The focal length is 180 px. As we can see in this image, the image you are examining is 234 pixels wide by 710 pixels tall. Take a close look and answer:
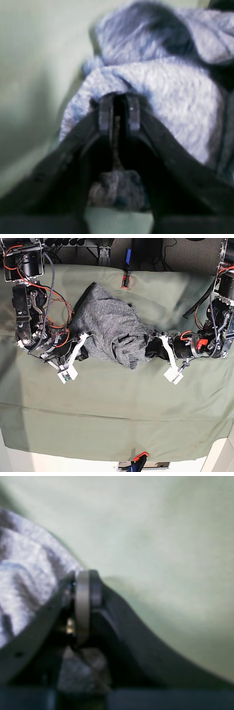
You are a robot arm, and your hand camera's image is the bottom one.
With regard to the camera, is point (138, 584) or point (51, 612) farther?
point (138, 584)

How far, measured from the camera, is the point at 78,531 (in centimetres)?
12.9

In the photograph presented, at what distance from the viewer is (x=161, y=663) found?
5.8 cm

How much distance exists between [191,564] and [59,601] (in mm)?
90

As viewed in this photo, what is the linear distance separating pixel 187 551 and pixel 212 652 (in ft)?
0.218

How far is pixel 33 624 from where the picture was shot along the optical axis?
68 millimetres

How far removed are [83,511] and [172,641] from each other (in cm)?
11.0

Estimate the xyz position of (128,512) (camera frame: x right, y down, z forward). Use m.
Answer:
(0.008, -0.057, 0.130)

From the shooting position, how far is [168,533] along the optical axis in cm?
12.9

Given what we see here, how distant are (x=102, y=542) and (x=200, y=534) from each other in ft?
0.214

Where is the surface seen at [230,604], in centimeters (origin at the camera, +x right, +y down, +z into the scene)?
(7.0, 0.7, 12.5)

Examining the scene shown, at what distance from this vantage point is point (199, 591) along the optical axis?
126 mm

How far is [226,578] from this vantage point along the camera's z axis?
0.416 ft

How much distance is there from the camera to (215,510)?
0.130 m

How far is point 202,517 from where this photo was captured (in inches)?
5.11

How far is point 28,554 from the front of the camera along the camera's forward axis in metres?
0.120

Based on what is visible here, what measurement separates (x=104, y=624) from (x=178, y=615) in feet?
0.197

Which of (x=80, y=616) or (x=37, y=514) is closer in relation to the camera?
(x=80, y=616)

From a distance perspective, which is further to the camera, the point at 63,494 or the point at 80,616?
the point at 63,494

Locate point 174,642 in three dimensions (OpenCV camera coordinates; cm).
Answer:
(3.6, 3.2, 12.4)
